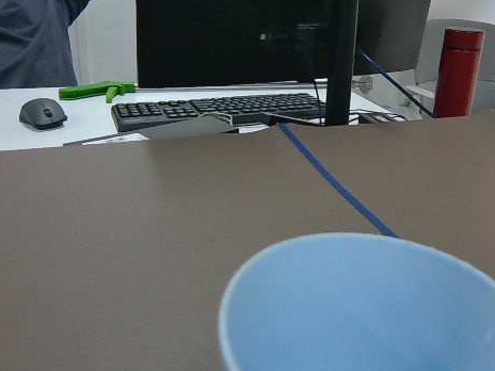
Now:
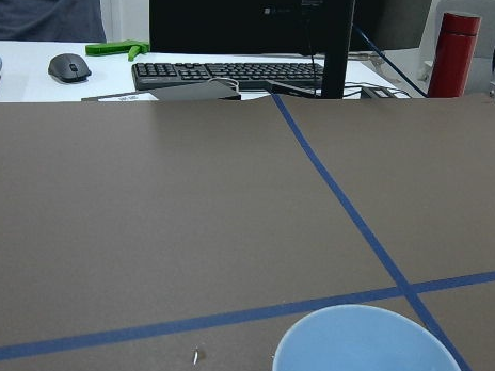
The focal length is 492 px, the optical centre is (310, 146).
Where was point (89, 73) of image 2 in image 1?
[65, 117]
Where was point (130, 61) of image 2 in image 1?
[108, 103]
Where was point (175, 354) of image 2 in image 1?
out of view
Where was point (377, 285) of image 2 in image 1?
hidden
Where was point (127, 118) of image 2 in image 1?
[120, 160]
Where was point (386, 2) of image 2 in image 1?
[383, 22]
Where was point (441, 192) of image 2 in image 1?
[490, 216]
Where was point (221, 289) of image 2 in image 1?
hidden
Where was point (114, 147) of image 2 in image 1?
[111, 194]
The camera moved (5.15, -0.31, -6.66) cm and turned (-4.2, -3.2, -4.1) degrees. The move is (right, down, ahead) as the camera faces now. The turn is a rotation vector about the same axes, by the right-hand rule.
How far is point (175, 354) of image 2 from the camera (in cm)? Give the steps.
Match in image 1: out of view, so can't triangulate
Estimated depth ≈ 30.0 cm
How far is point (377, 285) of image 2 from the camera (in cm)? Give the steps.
Match in image 1: hidden, so can't triangulate
Estimated depth ≈ 37.9 cm
